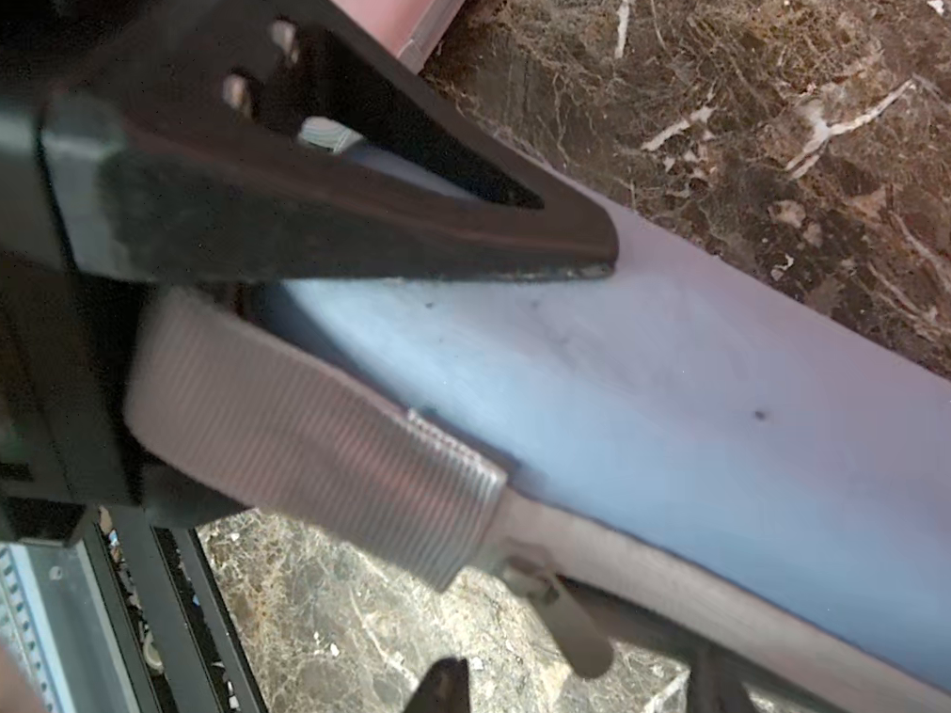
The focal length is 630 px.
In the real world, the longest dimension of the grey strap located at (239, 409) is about 6 cm.
